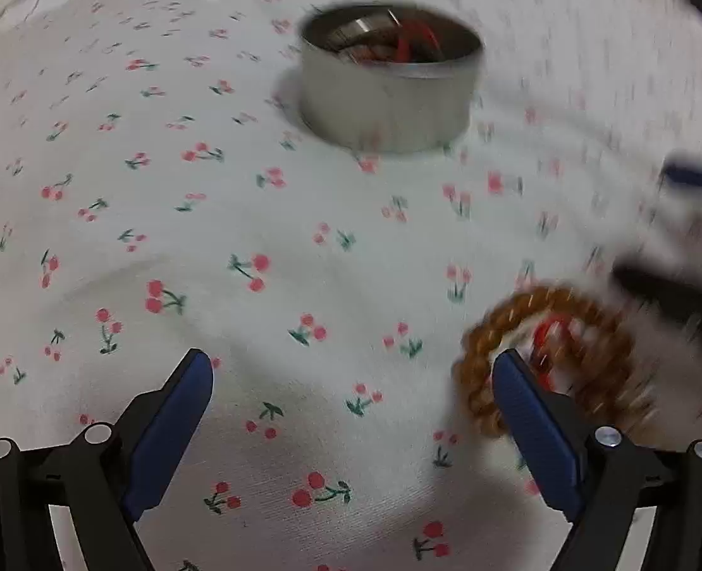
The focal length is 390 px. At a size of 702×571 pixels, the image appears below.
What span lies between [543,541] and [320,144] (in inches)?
7.61

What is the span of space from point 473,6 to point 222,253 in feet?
0.951

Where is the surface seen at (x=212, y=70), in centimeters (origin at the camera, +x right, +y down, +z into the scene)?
(-8.2, -12.5, 19.5)

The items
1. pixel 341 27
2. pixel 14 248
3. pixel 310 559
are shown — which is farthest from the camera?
pixel 341 27

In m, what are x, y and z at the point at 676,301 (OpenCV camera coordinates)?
(0.112, 0.009, 0.101)

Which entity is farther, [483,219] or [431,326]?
[483,219]

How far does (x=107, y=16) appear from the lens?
0.233m

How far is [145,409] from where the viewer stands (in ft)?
0.267

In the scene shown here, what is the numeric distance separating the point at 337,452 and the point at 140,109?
0.189m

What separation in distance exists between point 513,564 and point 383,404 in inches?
3.02

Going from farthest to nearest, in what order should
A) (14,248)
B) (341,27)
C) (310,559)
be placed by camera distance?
(341,27), (14,248), (310,559)

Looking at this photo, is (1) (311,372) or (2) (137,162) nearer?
(1) (311,372)

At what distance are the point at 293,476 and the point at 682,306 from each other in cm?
14.3

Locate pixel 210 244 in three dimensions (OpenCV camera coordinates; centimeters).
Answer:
(-5.4, -1.5, 14.2)

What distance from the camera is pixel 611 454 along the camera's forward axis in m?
0.063

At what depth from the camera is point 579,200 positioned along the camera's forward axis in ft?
0.556

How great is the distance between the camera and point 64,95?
0.171 m

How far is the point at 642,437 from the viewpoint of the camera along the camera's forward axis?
0.120 m

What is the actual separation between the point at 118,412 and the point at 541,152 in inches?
9.11

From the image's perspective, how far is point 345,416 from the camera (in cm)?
12.4

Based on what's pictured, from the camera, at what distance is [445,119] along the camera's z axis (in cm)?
17.3

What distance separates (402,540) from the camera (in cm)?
10.7

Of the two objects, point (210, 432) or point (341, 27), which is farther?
point (341, 27)
